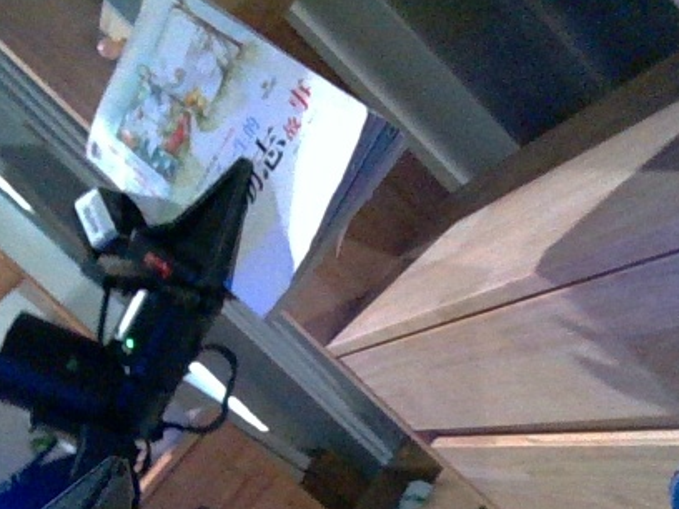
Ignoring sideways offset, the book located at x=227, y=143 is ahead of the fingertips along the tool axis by 0.324m.
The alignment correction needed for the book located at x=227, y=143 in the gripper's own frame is 0.078m to the left and 0.030m down.
